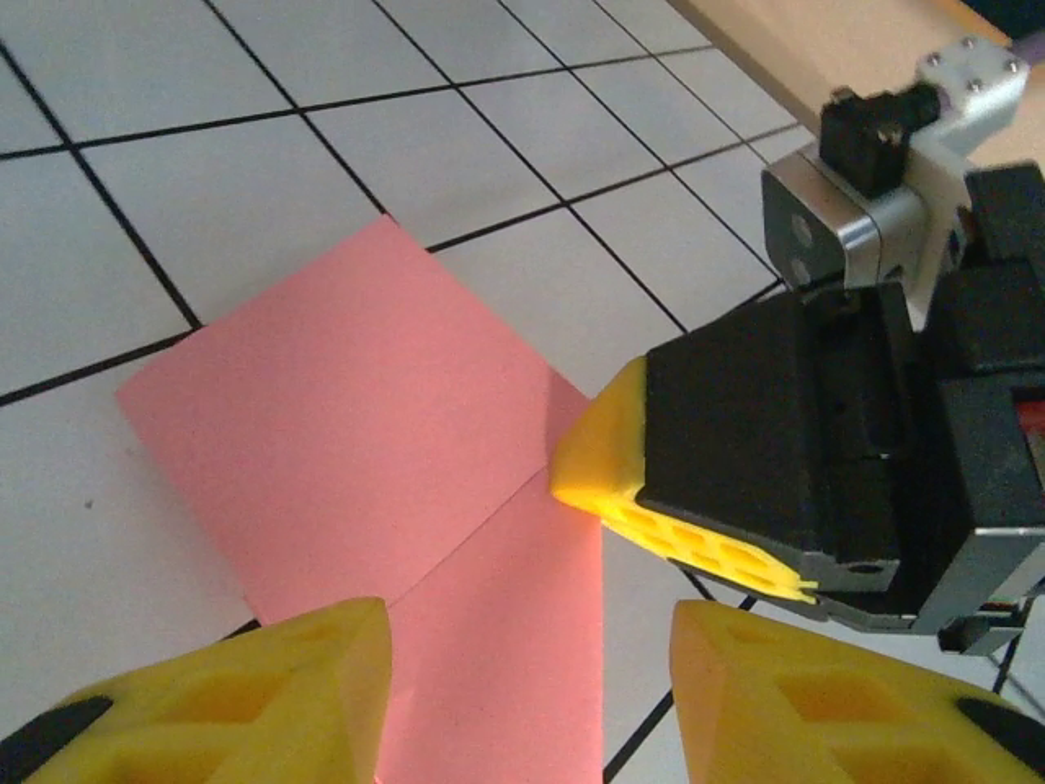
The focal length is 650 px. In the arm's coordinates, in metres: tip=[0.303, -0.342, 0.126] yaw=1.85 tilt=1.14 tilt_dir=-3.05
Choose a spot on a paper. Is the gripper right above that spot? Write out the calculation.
Paper: at (356, 432)
Where the gripper would land: (372, 746)
Gap right in the image: about -0.022 m
Gap up in the image: about 0.083 m
Image right, in the arm's axes = (cos(yaw), sin(yaw)) = (cos(1.85), sin(1.85)) = (-0.276, 0.961)
Image up, in the arm's axes = (-sin(yaw), cos(yaw)) = (-0.961, -0.276)
Move = gap right * image right + gap up * image up = -0.022 * (-0.276, 0.961) + 0.083 * (-0.961, -0.276) = (-0.074, -0.044) m
New position = tip + move = (0.303, -0.342) + (-0.074, -0.044) = (0.229, -0.386) m
Distance to move = sqrt((-0.074)^2 + (-0.044)^2) = 0.086 m
Lined up (within 0.02 m)? 0.086 >= 0.02, so no
